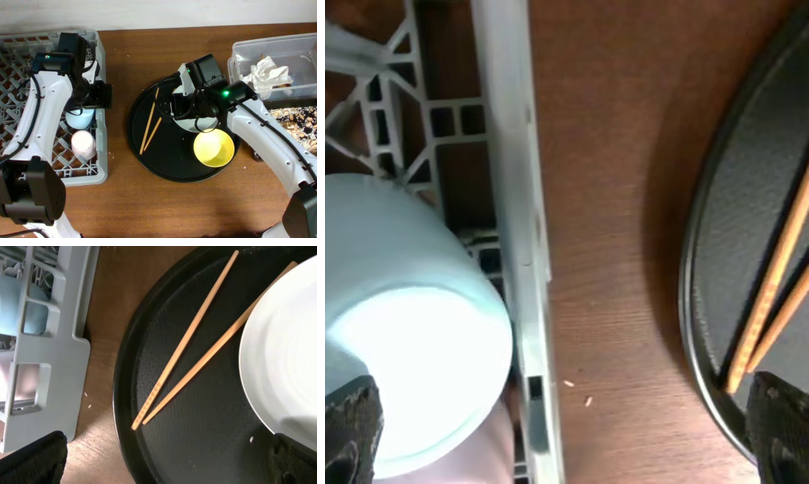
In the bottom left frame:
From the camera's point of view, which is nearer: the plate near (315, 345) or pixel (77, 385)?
the plate near (315, 345)
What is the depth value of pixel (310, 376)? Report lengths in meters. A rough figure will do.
0.20 m
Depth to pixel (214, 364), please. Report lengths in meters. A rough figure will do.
0.24 m
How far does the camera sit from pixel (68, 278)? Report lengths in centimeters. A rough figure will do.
27 cm
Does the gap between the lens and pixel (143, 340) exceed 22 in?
no
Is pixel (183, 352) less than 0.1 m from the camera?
no
